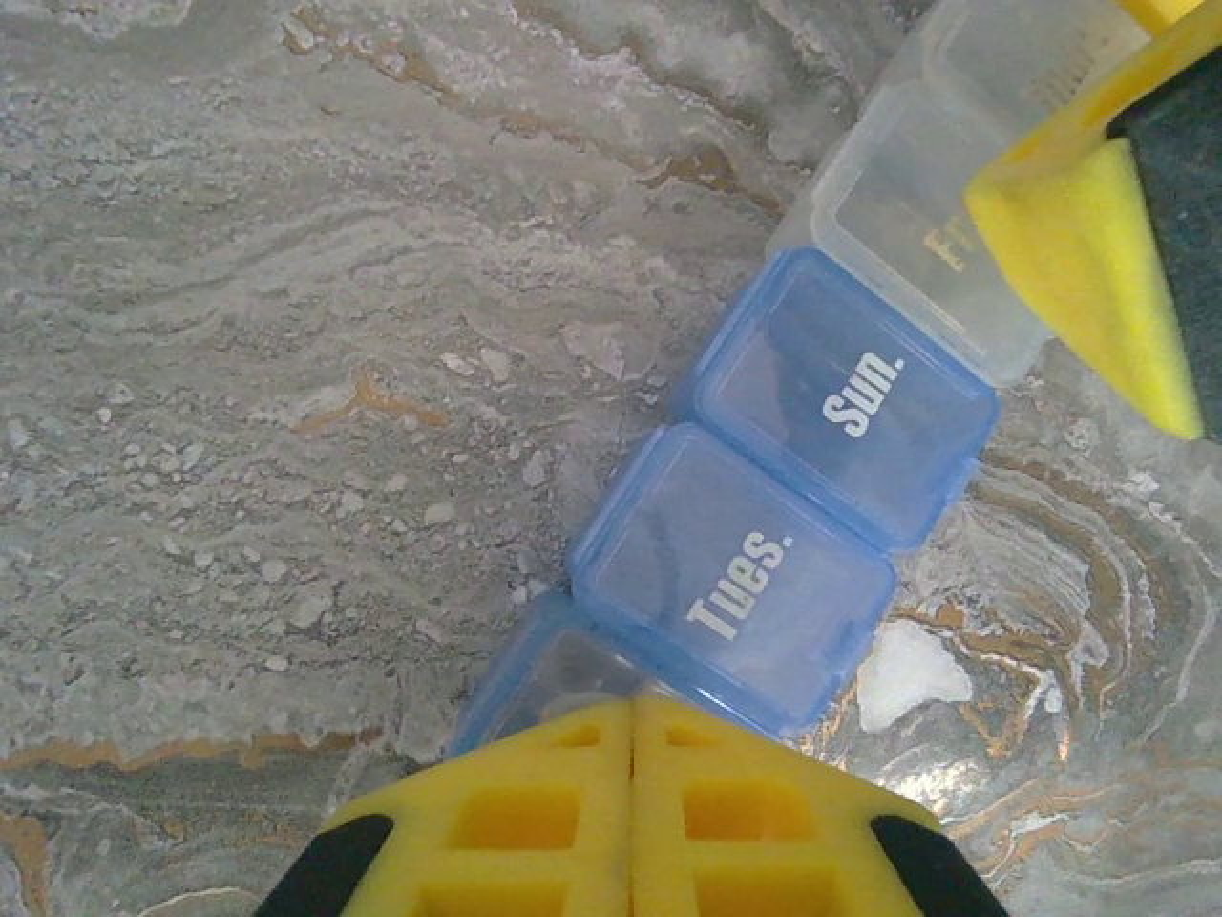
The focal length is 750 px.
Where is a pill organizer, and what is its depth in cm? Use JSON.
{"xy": [816, 381], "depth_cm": 9.9}
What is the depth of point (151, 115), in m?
0.104
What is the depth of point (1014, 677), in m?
0.131
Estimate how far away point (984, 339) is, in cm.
10.4
